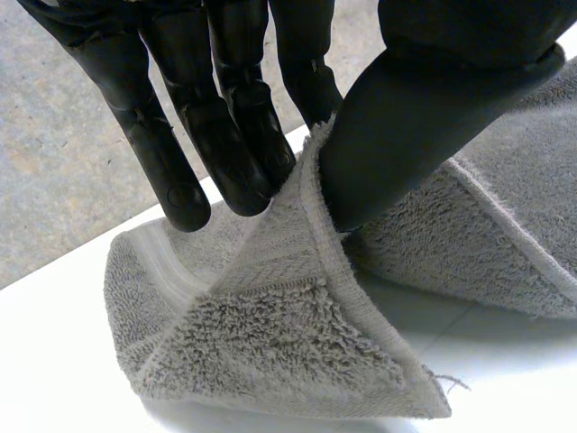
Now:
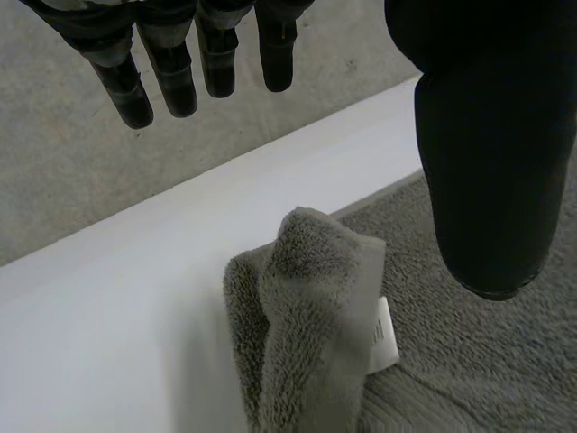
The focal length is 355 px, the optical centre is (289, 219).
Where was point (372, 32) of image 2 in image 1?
[333, 46]
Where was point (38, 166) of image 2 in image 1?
[12, 198]
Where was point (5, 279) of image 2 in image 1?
out of view
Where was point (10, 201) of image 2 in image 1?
out of view
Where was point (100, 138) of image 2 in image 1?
[73, 167]
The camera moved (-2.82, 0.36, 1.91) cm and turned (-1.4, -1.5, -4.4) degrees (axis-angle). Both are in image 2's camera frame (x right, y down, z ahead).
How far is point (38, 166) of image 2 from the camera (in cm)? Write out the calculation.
In image 1: (12, 198)
Lens distortion: small
With the camera's turn undone = (12, 198) rotated by (1.4, 1.5, 4.4) degrees = (29, 169)
Parallax in x = 29 - 38 = -9 px, too small to triangulate
Estimated depth ≈ 51.9 cm
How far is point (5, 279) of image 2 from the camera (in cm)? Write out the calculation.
In image 1: out of view, so can't triangulate
Estimated depth ≈ 49.3 cm
